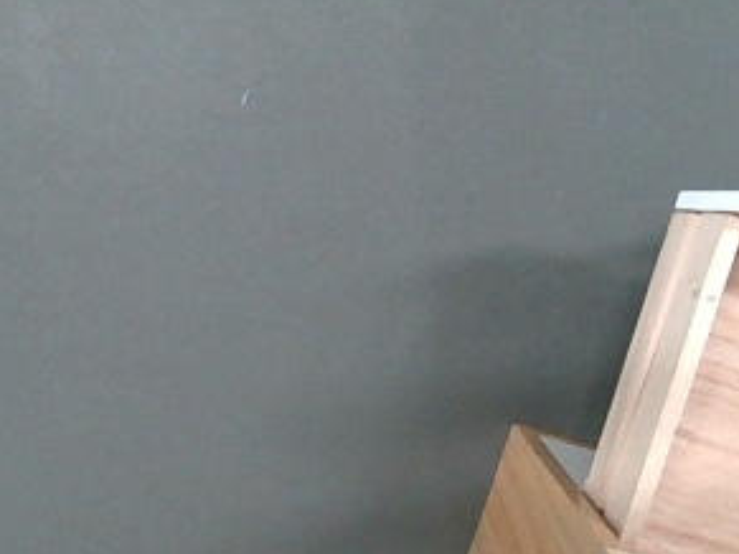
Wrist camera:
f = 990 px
[request] distance camera pixel 318,512
[reply] ~61.4 cm
[request] need distance pixel 219,222 to pixel 242,440
[reply] ~13.6 cm
[request] I'm wondering how far pixel 351,451 is from pixel 331,194.
[reply] ~15.9 cm
[request] please estimate depth for pixel 351,451
[reply] ~61.0 cm
[request] What's the depth of pixel 219,222 in this frame?
[reply] ~58.9 cm
[request] distance camera pixel 242,440
[reply] ~60.6 cm
[request] How far is pixel 331,194 from where the picture was taken?
[reply] ~59.0 cm
